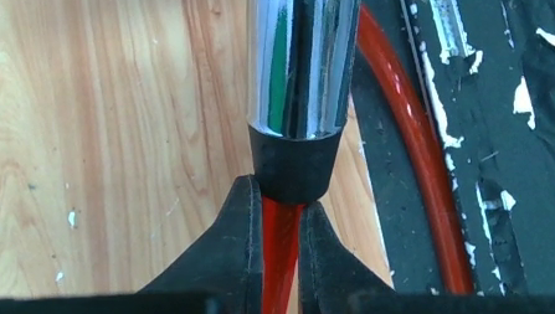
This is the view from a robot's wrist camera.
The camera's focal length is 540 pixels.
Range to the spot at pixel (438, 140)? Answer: 0.230 m
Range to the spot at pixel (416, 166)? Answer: 0.230 m
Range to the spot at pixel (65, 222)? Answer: 0.250 m
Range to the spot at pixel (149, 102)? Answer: 0.251 m
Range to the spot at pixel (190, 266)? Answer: 0.095 m
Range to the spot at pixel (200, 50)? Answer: 0.251 m
